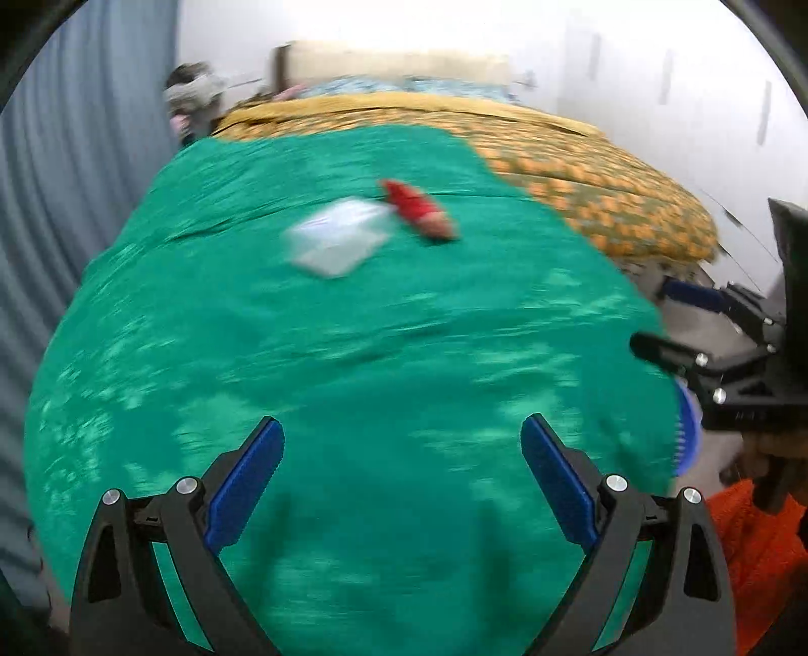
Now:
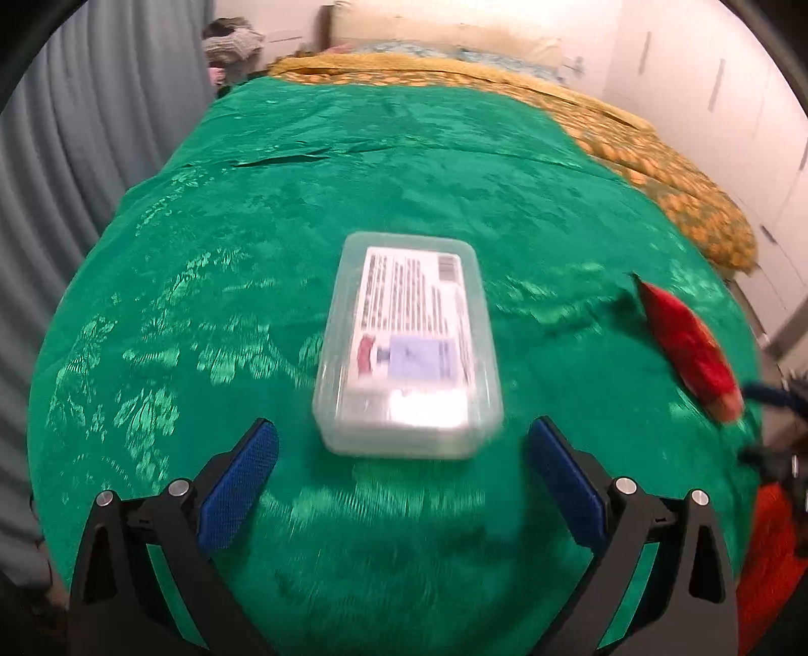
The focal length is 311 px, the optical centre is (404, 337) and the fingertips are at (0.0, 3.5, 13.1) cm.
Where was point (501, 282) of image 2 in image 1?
[316, 326]
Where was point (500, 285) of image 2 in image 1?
[313, 329]
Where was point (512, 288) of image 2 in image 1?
[320, 331]
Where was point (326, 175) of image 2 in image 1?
[221, 246]
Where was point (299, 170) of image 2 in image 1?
[206, 242]
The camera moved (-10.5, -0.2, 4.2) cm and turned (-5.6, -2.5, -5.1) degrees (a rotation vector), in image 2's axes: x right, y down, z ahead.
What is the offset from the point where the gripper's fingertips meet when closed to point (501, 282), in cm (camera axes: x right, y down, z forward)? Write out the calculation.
Match in image 1: (316, 326)
Lens distortion: small
Without the rotation = (316, 326) rotated by (5.6, 2.5, 5.1) degrees = (332, 288)
Parallax in x = 332 - 501 = -169 px
Pixels from centre = 332 - 404 = -72 px
Depth = (focal length * move right - pixels from centre * move ahead) / parallax = (311 * (-10.5) - (-72) * 4.2) / (-169) = (-3265.5 - (-302.4)) / (-169) = -2963.1 / (-169) = 17.5 cm
Right of the camera: about 5.8 cm
Down from the camera: about -3.3 cm
Offset = (right, down, depth) - fingertips = (5.8, -3.3, 17.5) - (0.0, 3.5, 13.1) = (5.8, -6.8, 4.4) cm
Would the fingertips close on that exact spot? no
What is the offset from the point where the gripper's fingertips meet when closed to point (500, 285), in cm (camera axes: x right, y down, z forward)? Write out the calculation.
Match in image 1: (313, 329)
Lens distortion: small
Without the rotation = (313, 329) rotated by (5.6, 2.5, 5.1) degrees = (329, 291)
Parallax in x = 329 - 500 = -171 px
Pixels from centre = 329 - 404 = -75 px
Depth = (focal length * move right - pixels from centre * move ahead) / parallax = (311 * (-10.5) - (-75) * 4.2) / (-171) = (-3265.5 - (-315)) / (-171) = -2950.5 / (-171) = 17.3 cm
Right of the camera: about 5.6 cm
Down from the camera: about -3.0 cm
Offset = (right, down, depth) - fingertips = (5.6, -3.0, 17.3) - (0.0, 3.5, 13.1) = (5.6, -6.5, 4.2) cm
Would the fingertips close on that exact spot? no
